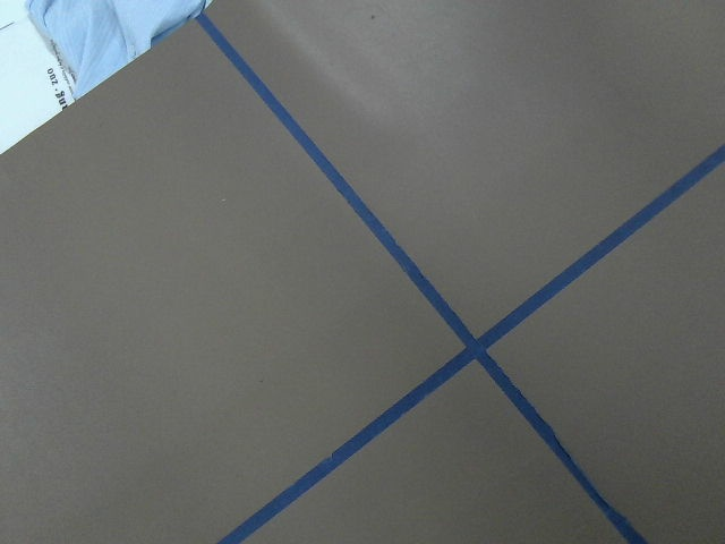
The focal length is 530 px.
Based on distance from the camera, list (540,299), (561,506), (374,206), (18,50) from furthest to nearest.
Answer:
1. (18,50)
2. (374,206)
3. (540,299)
4. (561,506)

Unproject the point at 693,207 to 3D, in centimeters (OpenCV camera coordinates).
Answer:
(25.1, -5.1, 39.8)

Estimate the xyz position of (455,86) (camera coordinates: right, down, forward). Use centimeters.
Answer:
(7.8, -15.9, 44.5)

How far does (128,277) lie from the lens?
43.8 centimetres

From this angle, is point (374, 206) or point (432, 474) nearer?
point (432, 474)

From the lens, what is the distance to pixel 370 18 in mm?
470

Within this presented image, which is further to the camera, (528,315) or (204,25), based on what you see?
(204,25)

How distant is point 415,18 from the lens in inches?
18.30

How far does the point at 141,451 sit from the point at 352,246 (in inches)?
8.93

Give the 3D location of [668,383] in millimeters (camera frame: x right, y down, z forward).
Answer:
(216, 77, 371)

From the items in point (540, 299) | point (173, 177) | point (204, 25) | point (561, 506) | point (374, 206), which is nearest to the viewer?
point (561, 506)

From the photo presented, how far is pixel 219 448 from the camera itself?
15.60 inches

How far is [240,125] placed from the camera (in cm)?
46.0

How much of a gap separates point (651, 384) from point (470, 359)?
0.127 m

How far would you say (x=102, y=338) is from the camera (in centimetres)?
42.8

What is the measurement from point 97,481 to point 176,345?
0.381 feet

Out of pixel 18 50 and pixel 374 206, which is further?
pixel 18 50

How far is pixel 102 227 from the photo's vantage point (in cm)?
45.2

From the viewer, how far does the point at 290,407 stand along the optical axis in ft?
1.304

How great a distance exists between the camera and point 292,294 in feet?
1.372

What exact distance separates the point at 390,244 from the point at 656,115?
236 mm

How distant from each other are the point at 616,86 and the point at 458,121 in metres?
0.131

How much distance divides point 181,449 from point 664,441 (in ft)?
1.141
